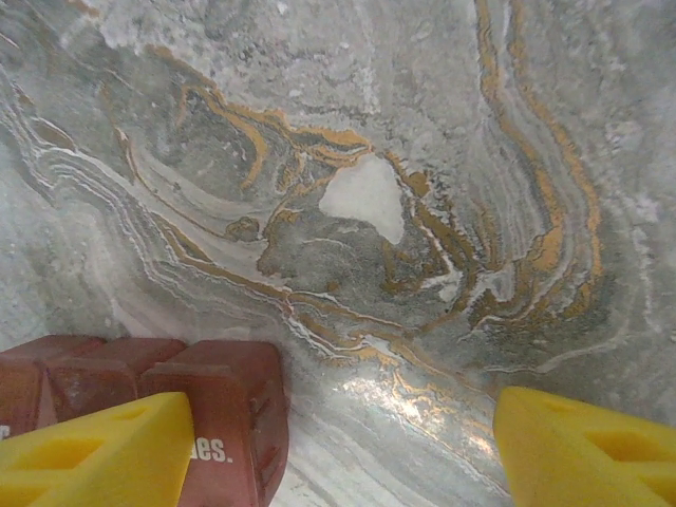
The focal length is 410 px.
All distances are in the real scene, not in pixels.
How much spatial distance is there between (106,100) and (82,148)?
1.6cm

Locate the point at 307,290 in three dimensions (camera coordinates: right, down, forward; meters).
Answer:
(-0.008, 0.010, 0.106)

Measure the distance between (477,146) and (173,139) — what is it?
0.077 meters

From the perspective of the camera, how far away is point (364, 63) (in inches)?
3.63

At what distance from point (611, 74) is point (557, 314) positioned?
5.0 cm

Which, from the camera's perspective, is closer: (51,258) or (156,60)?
(156,60)

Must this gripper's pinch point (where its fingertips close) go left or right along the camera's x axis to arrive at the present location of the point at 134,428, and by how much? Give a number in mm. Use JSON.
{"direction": "left", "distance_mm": 38}

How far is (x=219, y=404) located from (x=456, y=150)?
3.03 inches

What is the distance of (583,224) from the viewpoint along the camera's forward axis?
0.086m

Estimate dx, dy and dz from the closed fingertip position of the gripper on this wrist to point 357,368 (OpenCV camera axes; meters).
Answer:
(0.004, -0.006, 0.013)

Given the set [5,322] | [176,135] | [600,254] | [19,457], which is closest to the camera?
[19,457]

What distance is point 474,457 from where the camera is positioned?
0.336ft

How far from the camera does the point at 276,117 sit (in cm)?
10.0

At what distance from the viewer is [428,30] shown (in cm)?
8.7

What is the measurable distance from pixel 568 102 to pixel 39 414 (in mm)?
144

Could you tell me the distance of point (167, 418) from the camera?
8.2 centimetres

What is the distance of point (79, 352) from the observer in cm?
11.1

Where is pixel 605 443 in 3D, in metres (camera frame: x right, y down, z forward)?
(0.046, 0.033, 0.071)

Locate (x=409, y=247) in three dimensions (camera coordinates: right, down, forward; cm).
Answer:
(1.6, -0.1, 9.7)

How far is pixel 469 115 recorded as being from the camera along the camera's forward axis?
0.290 ft

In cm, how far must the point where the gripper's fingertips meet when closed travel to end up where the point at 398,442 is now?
2.4

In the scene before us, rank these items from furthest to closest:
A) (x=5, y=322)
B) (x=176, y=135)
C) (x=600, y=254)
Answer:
(x=5, y=322) → (x=176, y=135) → (x=600, y=254)

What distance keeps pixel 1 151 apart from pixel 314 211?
0.102 metres

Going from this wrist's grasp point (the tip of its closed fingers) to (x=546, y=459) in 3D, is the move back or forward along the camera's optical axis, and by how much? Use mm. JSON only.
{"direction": "back", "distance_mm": 21}

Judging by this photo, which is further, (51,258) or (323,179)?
(51,258)

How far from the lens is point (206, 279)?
114mm

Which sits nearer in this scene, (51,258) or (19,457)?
(19,457)
